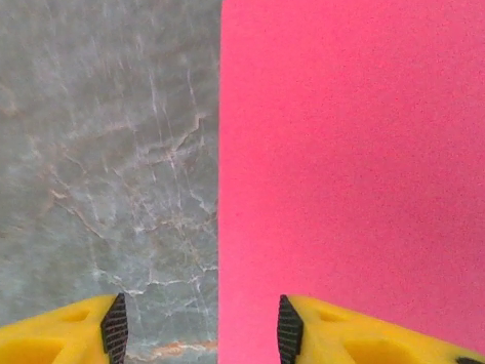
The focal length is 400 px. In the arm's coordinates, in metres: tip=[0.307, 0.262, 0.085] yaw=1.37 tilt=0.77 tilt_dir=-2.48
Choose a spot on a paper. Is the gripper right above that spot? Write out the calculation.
Paper: at (362, 147)
Where the gripper would land: (311, 261)
Gap right in the picture ≈ 0.018 m
Gap up in the picture ≈ 0.041 m
Picture right, in the arm's axes = (cos(yaw), sin(yaw)) = (cos(1.37), sin(1.37)) = (0.199, 0.980)
Picture up, in the arm's axes = (-sin(yaw), cos(yaw)) = (-0.980, 0.199)
Move = gap right × picture right + gap up × picture up = 0.018 × (0.199, 0.980) + 0.041 × (-0.980, 0.199) = (-0.037, 0.026) m
Goal = tip + move = (0.307, 0.262) + (-0.037, 0.026) = (0.270, 0.288) m
Distance to move = √((-0.037)² + 0.026²) = 0.045 m
Lined up (within 0.02 m)? 0.045 ≥ 0.02, so no
